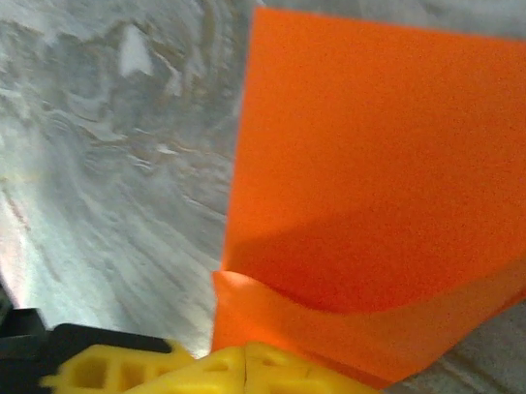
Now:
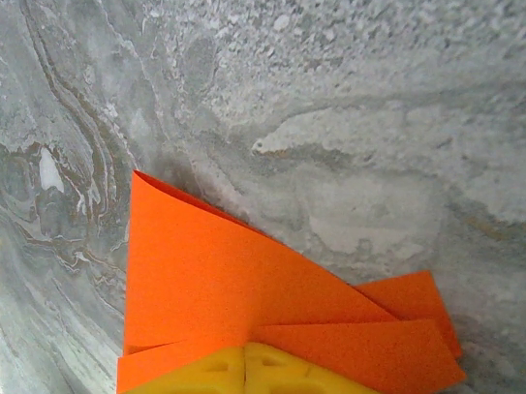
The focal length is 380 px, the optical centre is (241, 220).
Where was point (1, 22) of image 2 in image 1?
out of view
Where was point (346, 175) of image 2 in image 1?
out of view
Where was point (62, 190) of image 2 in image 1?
[149, 72]
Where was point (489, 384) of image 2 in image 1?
out of view
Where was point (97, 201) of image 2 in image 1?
[199, 75]
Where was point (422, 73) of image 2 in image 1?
out of view
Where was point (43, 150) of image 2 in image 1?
[128, 28]
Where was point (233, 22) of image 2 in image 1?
out of view
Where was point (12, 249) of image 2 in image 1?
[69, 159]
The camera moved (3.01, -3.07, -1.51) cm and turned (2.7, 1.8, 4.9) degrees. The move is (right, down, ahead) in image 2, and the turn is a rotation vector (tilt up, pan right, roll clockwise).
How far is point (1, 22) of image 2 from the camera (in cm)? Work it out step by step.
Same point in image 1: out of view, so can't triangulate
Depth by eye ≈ 15.4 cm
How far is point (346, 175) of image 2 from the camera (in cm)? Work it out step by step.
Same point in image 1: out of view, so can't triangulate
Depth by eye ≈ 6.8 cm
